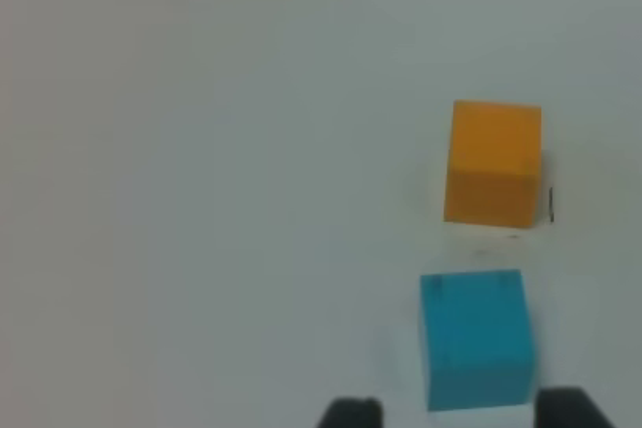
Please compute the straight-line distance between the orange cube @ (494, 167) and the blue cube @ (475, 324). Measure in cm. Approximately 7.5 centimetres
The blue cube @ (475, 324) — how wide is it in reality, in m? Approximately 0.040 metres
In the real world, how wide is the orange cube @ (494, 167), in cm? Approximately 3.9 centimetres
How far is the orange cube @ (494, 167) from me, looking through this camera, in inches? Approximately 15.9 inches
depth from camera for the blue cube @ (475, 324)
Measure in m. Approximately 0.360 metres
